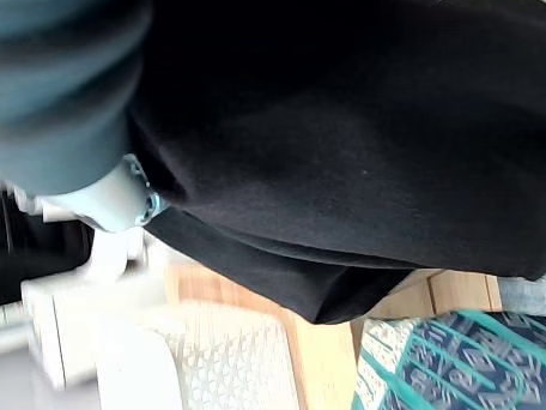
| the surface at [285, 211] camera range (cm) | 8.9 |
| sensor-to-surface at [127, 192] distance (cm) | 9.4 |
| closest to lens, the surface at [108, 59] or the surface at [450, 258] | surface at [108, 59] |
| estimated depth of the surface at [365, 193] (cm) | 9.0 |
| distance from camera to the surface at [326, 168] (cm) | 8.7 |
| Distance (the surface at [450, 258], the surface at [365, 193]) (cm) | 4.5 |
| the surface at [62, 85] distance to camera (cm) | 5.6 |
